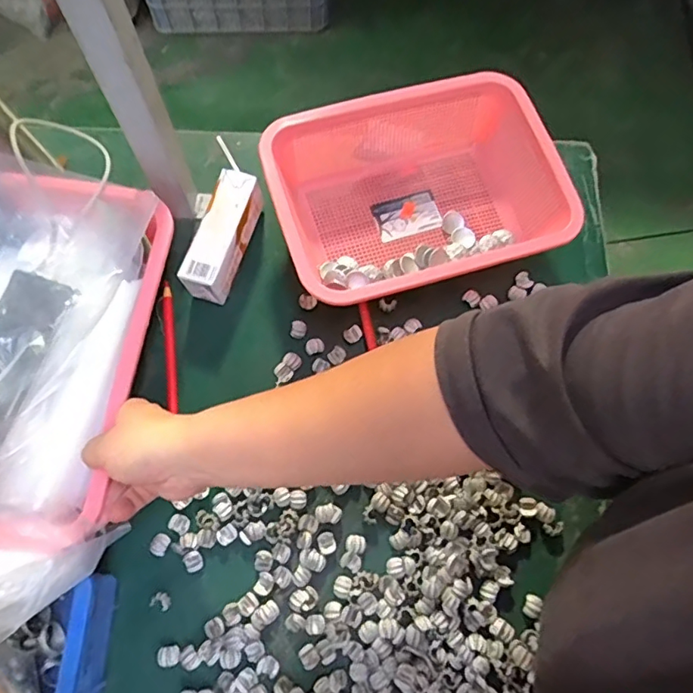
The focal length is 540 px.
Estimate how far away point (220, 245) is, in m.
0.49
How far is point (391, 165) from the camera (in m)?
0.47
